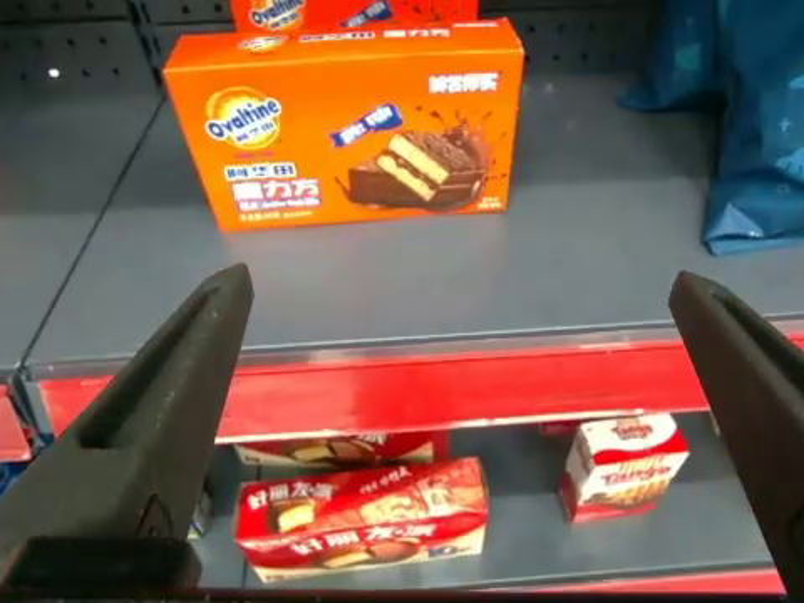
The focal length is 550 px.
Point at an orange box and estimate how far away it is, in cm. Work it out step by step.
Location: (349, 124)
Opposite edges: (184, 134), (516, 117)
Size in the image = sqrt((516 - 184)**2 + (134 - 117)**2) = 332 px
Actual size ~ 17.2 cm
Distance from the camera = focal length * actual size / size in the image = 550 * 17.2 / 332 = 28.5 cm
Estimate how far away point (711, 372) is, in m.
0.106
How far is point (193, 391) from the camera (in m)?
0.091
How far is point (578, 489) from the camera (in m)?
0.566
